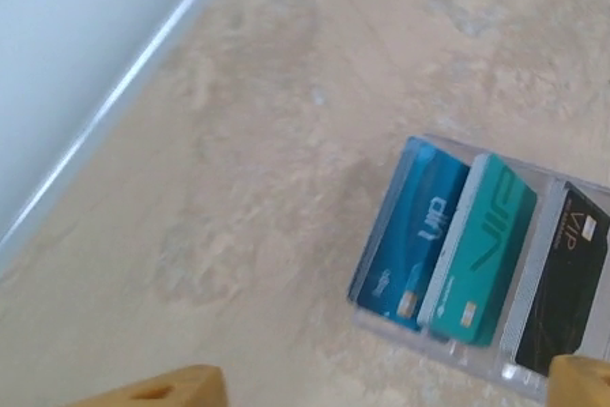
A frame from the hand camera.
> In the camera view, is neither 'the gripper is right of the teal card at pixel (482, 253)' nor 'the teal card at pixel (482, 253) is left of the gripper' false?
No.
> Suppose the frame were flipped horizontally; would the blue card at pixel (410, 230) then be rightward of the black card at pixel (563, 274)?
Yes.
> If I tell someone standing where the camera is to look right of the blue card at pixel (410, 230) to find the black card at pixel (563, 274), is that correct advice?
Yes.
